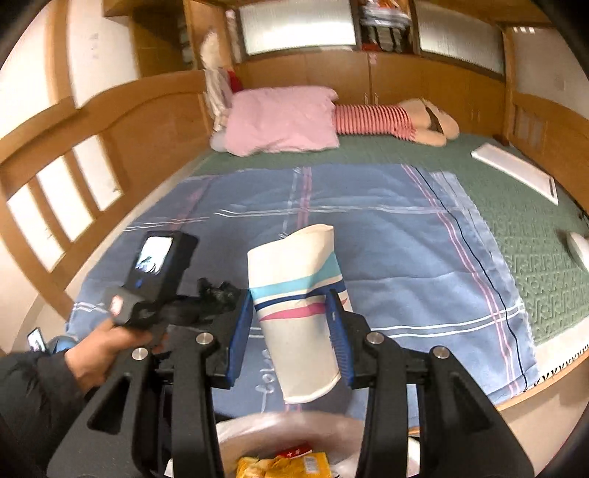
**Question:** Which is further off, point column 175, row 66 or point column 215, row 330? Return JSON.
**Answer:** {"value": "point column 175, row 66"}

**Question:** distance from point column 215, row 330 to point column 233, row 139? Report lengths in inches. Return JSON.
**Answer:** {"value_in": 37.8}

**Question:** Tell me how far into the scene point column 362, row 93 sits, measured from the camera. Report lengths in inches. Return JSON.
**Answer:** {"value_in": 44.5}

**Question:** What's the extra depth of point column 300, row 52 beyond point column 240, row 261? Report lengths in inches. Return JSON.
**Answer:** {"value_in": 25.2}

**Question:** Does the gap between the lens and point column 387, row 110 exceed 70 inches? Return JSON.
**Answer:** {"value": false}

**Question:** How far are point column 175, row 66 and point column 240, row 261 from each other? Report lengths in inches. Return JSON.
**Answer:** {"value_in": 113.1}

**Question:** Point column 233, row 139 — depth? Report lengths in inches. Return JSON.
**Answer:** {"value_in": 35.2}

